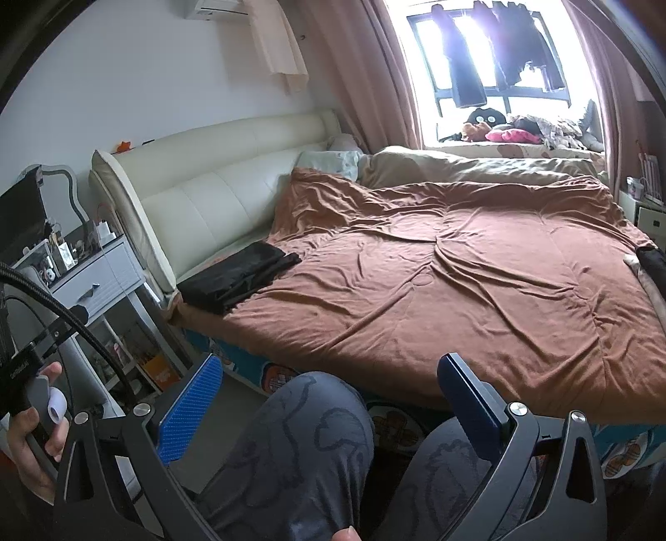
[request] What's the 3D distance point (x=396, y=438) to point (x=412, y=446)? In inches, please.
[reply] approximately 1.3 inches
[request] Give the pixel coordinates of the brown bedspread.
[reply] (x=478, y=283)
[request] Is it more than 20 inches from the camera to point (x=136, y=224)?
[reply] yes
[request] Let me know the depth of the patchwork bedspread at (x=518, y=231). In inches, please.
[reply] I can't find the patchwork bedspread in this picture.
